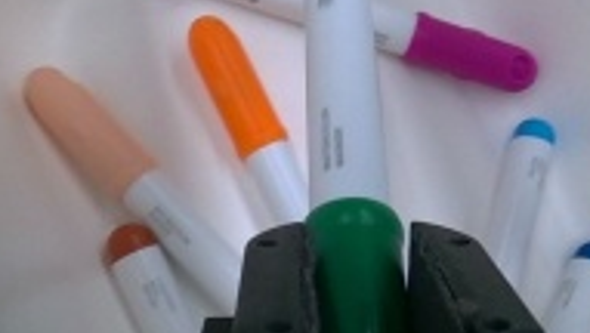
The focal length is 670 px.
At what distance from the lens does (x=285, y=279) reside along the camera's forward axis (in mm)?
87

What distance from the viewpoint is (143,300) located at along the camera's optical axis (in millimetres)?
209

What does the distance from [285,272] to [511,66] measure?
17.4 cm

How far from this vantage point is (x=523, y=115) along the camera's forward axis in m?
0.246

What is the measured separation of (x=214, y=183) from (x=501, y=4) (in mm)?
122

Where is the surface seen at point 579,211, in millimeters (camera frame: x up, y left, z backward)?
(-16, -102, -238)

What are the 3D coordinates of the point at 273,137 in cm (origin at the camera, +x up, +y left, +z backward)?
(0.9, 0.7, -22.4)

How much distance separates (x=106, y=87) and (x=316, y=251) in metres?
0.143

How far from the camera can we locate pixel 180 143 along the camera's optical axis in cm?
22.5

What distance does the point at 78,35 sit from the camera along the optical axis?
0.226 metres

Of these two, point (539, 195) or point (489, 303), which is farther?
point (539, 195)

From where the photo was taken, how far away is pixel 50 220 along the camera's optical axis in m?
0.212

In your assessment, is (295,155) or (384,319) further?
(295,155)

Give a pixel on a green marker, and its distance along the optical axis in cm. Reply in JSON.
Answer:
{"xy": [356, 325], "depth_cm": 9.4}

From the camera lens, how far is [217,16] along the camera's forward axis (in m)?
0.237

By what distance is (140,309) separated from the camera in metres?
0.208

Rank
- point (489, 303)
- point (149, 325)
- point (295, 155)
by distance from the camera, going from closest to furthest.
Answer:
point (489, 303)
point (149, 325)
point (295, 155)

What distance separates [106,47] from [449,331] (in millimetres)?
179
